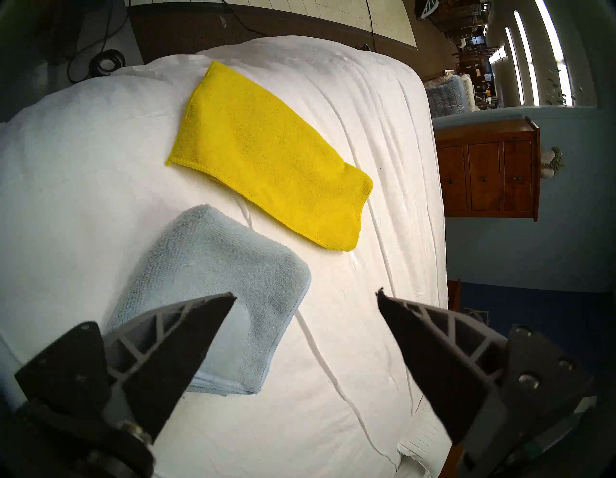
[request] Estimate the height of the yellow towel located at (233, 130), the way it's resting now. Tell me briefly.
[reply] The yellow towel located at (233, 130) stands 1.7cm high.
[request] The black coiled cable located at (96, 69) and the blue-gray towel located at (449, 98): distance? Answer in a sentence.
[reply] A straight line from the black coiled cable located at (96, 69) to the blue-gray towel located at (449, 98) would be 358.8cm long.
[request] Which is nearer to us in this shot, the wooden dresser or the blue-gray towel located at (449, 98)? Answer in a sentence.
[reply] Out of the wooden dresser and the blue-gray towel located at (449, 98), closest to the camera is the wooden dresser.
